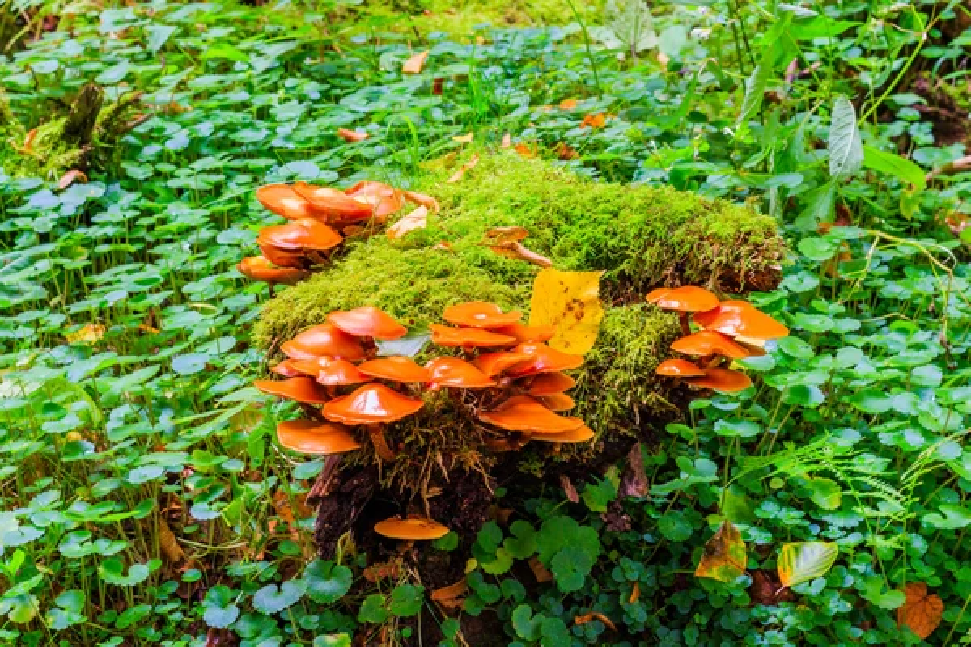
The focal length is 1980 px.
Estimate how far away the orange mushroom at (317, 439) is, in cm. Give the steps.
Endpoints: (276, 434), (358, 442)
True size: about 4.7 cm
Size in the image = sqrt((358 - 276)^2 + (442 - 434)^2) = 82 px
Depth = focal length * true size / size in the image = 1980 * 4.7 / 82 = 113.5 cm
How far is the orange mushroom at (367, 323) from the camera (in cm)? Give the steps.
Endpoints: (326, 319), (406, 328)
True size: about 4.7 cm
Size in the image = sqrt((406 - 326)^2 + (328 - 319)^2) = 81 px
Depth = focal length * true size / size in the image = 1980 * 4.7 / 81 = 114.9 cm
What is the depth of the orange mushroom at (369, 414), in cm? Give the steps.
Endpoints: (321, 410), (393, 451)
True size: about 4.6 cm
Size in the image = sqrt((393 - 321)^2 + (451 - 410)^2) = 83 px
Depth = focal length * true size / size in the image = 1980 * 4.6 / 83 = 109.7 cm
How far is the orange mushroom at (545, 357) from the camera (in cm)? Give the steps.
Endpoints: (508, 369), (583, 360)
True size: about 4.3 cm
Size in the image = sqrt((583 - 508)^2 + (369 - 360)^2) = 76 px
Depth = focal length * true size / size in the image = 1980 * 4.3 / 76 = 112.0 cm
